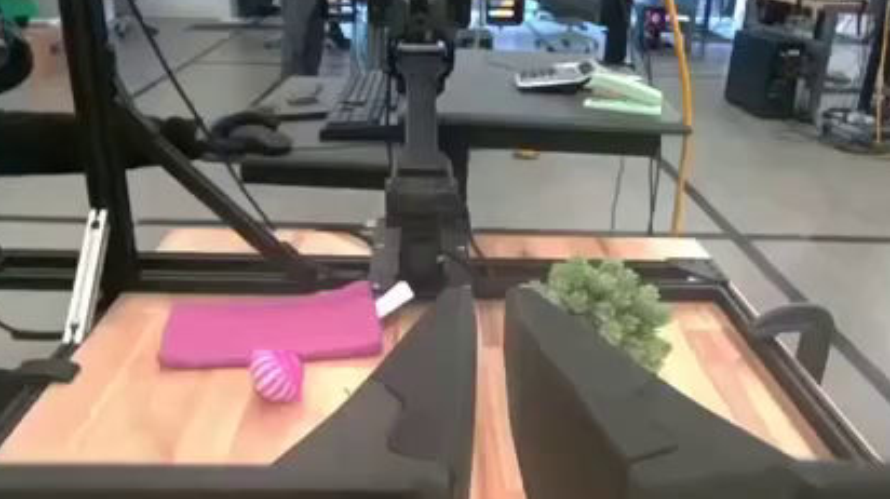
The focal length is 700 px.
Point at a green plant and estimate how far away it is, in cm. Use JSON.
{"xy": [597, 290], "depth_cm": 61.0}
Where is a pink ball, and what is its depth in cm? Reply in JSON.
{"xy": [275, 366], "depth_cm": 65.0}
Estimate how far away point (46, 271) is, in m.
0.848
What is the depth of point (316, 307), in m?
0.792
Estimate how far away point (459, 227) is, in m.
0.840
